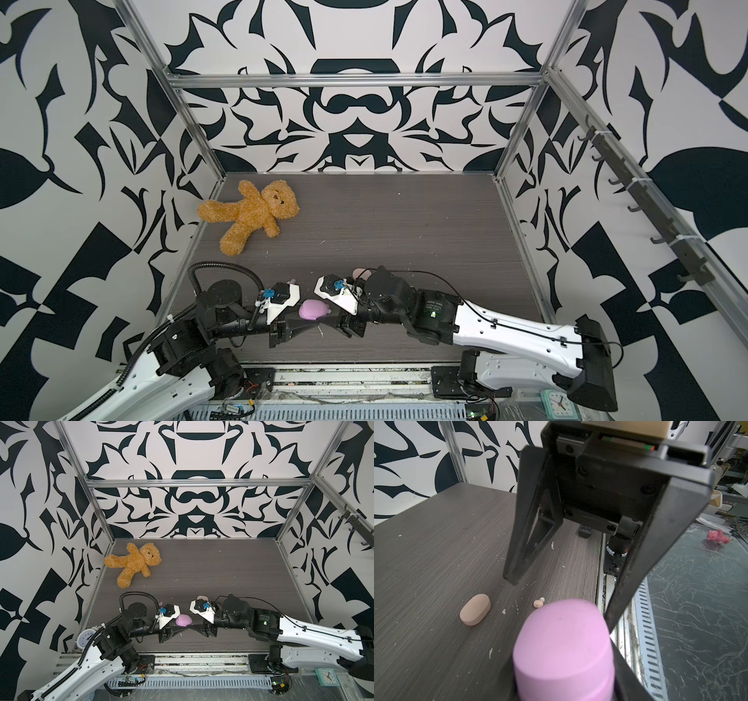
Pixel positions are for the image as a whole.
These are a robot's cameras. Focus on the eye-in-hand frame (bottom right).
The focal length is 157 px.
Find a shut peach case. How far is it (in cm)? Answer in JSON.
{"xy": [475, 609], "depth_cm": 31.0}
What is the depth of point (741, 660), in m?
0.308
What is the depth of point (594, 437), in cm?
9.1
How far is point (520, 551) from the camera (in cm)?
9.6
